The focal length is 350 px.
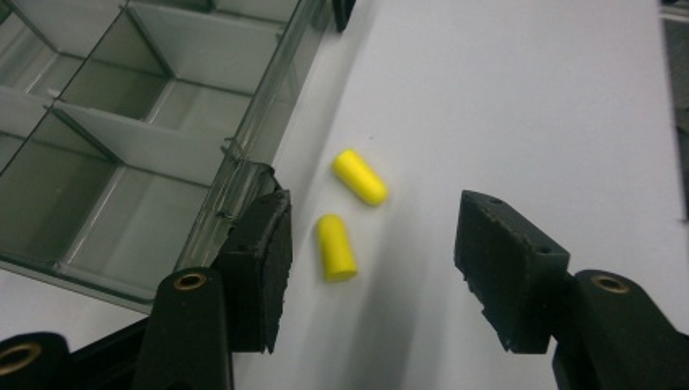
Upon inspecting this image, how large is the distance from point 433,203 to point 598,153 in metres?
0.080

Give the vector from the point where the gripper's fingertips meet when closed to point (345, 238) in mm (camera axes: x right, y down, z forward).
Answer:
(-9, 9, 19)

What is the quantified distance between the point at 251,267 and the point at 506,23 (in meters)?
0.190

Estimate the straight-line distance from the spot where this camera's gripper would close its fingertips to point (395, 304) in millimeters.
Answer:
40

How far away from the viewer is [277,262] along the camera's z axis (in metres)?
0.081

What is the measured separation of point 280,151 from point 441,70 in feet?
0.293

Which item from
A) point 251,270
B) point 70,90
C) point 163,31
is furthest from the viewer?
point 163,31

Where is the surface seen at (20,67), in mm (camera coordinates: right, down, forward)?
(-159, -63, 172)

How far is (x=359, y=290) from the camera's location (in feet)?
0.441

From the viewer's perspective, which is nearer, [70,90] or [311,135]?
[70,90]

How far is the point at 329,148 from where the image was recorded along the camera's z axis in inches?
6.21

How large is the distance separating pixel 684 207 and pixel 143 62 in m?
0.236

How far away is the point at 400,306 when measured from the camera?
0.132m

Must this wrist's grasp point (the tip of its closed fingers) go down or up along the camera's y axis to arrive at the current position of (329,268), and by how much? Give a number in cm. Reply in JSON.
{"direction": "down", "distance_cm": 1.9}

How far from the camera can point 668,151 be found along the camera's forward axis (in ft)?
0.513

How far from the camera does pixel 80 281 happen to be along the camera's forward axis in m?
0.093

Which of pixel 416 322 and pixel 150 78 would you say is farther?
pixel 150 78

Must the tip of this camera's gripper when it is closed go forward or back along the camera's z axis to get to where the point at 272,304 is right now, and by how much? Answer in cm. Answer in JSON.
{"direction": "back", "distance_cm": 3.7}

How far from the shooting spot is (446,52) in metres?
0.179

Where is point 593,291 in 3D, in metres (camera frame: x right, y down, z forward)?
(0.045, 0.017, 0.063)

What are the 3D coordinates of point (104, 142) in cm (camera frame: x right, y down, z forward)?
(-9.1, -2.0, 13.2)

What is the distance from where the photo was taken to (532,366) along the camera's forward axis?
124 mm

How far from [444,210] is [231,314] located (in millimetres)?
101

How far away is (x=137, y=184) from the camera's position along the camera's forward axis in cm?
14.8

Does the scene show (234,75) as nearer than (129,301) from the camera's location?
No

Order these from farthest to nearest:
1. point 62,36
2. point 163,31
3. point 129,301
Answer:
point 62,36 → point 163,31 → point 129,301

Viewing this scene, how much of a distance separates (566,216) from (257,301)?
133mm
